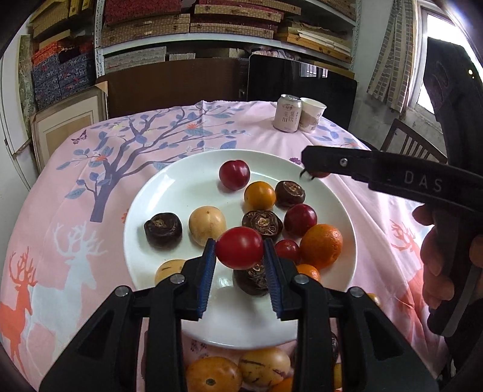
(1) The plate at 157,193: which way does the red plum have to move to get there, right or left?
Solution: left
(2) Is the red plum wider than what fits between fingers that open to 1.8 cm? True or false?
Solution: true
(3) If the plate at 157,193 stays put, does the red plum need a nudge closer to the camera or farther from the camera to meet it?
Solution: farther
